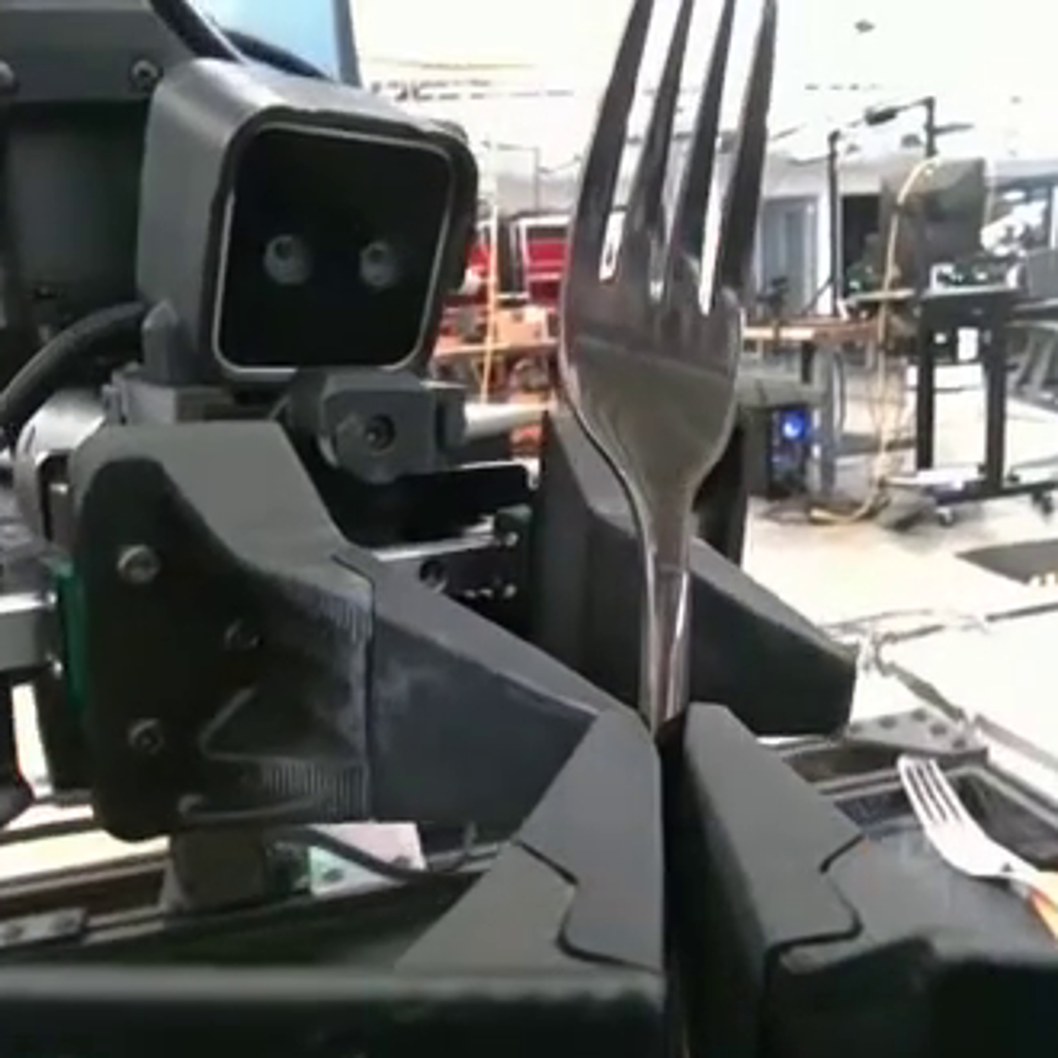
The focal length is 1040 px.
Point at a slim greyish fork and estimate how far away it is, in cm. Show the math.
Pixel: (655, 315)
Endpoints: (563, 345), (735, 366)
Span in the image = sqrt((735 - 563)**2 + (366 - 345)**2) = 173 px
Real span ~ 2.1 cm
Depth = focal length * real span / span in the image = 1040 * 2.1 / 173 = 12.6 cm
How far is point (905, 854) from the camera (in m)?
0.469
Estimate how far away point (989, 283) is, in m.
4.651
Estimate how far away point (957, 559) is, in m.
3.904
